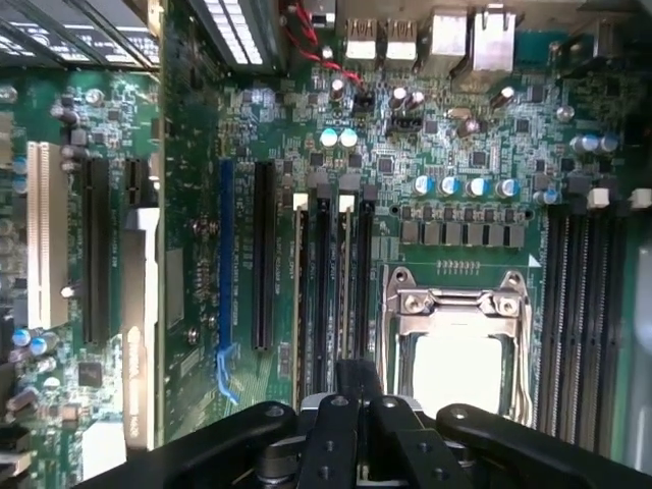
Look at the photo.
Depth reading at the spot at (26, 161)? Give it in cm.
18.8
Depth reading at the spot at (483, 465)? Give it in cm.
9.5
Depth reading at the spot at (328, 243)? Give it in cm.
19.3
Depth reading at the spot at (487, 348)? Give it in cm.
19.5
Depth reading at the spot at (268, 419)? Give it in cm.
10.0
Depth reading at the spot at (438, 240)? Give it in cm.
19.3
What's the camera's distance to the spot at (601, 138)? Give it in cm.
19.0
